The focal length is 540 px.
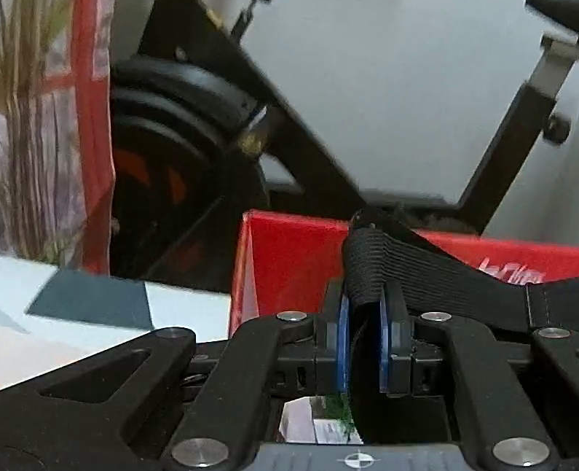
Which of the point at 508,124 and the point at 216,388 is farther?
the point at 508,124

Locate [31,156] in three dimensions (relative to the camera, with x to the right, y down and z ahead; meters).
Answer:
(-0.278, -0.075, 0.533)

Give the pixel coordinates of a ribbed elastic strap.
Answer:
(414,264)

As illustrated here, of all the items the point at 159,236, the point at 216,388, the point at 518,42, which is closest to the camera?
the point at 216,388

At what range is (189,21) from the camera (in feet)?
2.459

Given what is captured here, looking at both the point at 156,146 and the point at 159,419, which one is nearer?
the point at 159,419

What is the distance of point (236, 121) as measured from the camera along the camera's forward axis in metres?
0.808

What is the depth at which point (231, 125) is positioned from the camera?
2.657 feet

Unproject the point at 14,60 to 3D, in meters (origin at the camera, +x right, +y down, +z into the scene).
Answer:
(-0.265, -0.153, 0.450)

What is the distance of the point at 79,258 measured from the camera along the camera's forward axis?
0.688m

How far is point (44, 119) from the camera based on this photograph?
535 mm

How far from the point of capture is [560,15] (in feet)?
2.293

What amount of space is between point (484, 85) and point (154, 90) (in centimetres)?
66.8

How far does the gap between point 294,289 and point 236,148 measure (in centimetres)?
47.8

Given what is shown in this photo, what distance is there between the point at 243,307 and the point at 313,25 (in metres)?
0.848

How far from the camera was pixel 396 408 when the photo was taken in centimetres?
15.0

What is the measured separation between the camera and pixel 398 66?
1037 millimetres

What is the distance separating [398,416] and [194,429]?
9.5 cm
